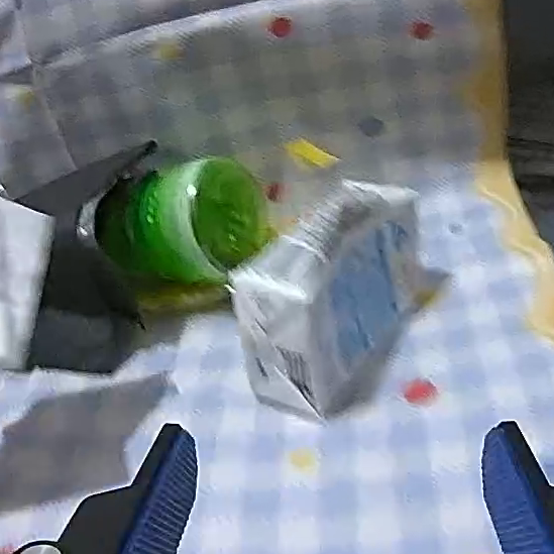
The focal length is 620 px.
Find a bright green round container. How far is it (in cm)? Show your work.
Location: (191, 221)
Endpoints: (166, 168), (200, 283)
Apparent span = √((200 - 166)² + (283 - 168)²) = 120 px
Actual span ≈ 6.5 cm
Distance = focal length · actual span / apparent span = 620 · 6.5 / 120 = 33.6 cm
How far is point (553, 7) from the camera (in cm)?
33.8
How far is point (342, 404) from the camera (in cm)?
28.0
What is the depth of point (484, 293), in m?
0.330
